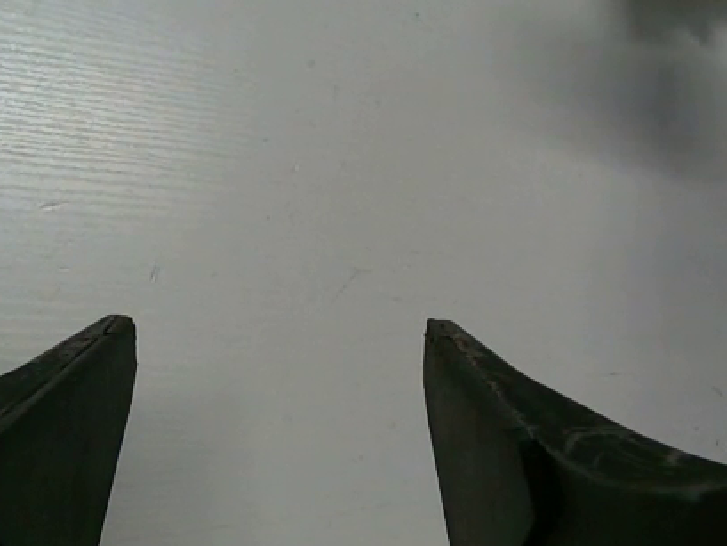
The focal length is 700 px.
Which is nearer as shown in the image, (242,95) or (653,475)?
(653,475)

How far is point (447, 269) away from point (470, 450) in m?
0.26

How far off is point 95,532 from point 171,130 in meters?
0.20

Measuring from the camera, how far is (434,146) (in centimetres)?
36.3

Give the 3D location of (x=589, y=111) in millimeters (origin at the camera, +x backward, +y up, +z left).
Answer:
(-430, 98, -135)

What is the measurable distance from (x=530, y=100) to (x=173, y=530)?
292mm

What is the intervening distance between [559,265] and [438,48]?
0.14 m

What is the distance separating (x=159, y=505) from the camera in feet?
0.94

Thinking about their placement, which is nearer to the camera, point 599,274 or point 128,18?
point 128,18

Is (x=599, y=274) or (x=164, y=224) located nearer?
(x=164, y=224)

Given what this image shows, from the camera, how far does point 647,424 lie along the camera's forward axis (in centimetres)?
47.0

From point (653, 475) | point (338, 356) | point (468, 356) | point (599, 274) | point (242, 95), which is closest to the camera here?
point (653, 475)

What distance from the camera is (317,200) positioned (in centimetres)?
32.4

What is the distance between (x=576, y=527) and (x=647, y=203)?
0.43 m

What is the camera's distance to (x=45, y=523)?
0.319 ft

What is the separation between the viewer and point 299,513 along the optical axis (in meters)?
0.32

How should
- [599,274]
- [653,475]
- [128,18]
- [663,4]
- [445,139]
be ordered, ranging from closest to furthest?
[653,475] → [128,18] → [445,139] → [599,274] → [663,4]

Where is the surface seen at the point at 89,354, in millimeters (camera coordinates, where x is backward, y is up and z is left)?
(-117, -14, 47)

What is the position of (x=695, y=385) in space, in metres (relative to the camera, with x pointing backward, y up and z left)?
(-0.499, -0.076, -0.226)

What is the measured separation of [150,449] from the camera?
0.28 metres

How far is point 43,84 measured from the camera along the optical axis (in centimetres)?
25.4

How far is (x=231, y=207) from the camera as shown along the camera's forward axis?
300 mm

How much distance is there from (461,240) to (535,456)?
0.30 m
